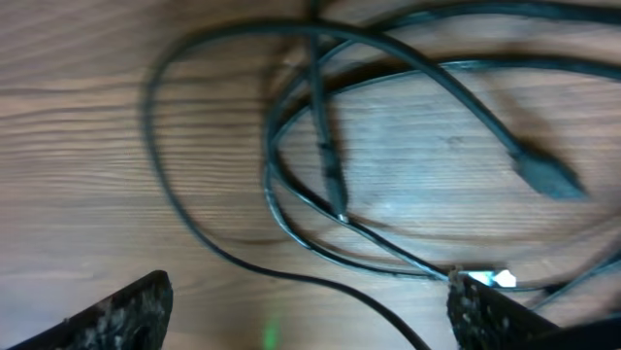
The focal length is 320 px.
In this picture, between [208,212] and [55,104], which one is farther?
[208,212]

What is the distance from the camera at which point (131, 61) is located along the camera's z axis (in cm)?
12.4

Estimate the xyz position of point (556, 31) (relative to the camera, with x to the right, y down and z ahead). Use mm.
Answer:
(76, -44, 96)

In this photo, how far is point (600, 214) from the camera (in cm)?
14.5

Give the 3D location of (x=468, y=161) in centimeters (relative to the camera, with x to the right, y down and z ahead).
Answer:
(6.7, -0.6, 13.5)

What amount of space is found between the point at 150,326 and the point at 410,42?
11.6 cm

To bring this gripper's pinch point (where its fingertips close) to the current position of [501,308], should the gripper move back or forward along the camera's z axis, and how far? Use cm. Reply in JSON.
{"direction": "back", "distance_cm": 2.6}

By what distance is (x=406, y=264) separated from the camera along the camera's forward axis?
19.4 centimetres

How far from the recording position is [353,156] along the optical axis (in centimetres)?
14.1

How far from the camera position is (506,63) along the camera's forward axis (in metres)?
0.104

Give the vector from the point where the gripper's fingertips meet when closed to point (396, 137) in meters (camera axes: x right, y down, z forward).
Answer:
(0.036, -0.050, 0.036)

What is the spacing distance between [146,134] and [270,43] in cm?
7.9

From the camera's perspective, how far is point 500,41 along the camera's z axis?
10.0 cm

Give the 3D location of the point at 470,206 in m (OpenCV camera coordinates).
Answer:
(0.077, 0.015, 0.153)

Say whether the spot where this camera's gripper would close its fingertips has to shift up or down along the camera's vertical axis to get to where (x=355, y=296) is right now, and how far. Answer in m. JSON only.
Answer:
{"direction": "down", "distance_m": 0.054}

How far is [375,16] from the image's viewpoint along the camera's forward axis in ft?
0.330

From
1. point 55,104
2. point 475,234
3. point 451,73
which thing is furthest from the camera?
point 475,234

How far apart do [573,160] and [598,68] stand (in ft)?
0.135

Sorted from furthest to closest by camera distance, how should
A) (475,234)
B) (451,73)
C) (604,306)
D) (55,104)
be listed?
(604,306) → (475,234) → (55,104) → (451,73)

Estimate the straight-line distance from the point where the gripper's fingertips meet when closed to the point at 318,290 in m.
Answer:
0.145

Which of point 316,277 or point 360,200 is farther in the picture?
point 316,277

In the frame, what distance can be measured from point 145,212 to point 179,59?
11.2cm

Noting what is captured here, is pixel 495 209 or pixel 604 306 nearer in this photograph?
pixel 495 209

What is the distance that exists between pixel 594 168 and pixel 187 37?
16.9 cm

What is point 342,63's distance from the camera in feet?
0.370

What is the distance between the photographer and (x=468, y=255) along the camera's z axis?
179mm
